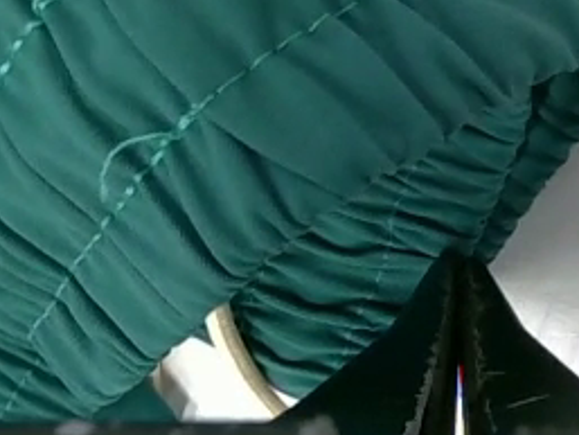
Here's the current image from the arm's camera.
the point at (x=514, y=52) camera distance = 12.4cm
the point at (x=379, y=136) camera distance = 12.9cm
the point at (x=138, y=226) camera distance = 14.9cm
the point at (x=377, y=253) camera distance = 16.3cm
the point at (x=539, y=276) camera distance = 16.7cm
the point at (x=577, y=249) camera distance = 16.0cm
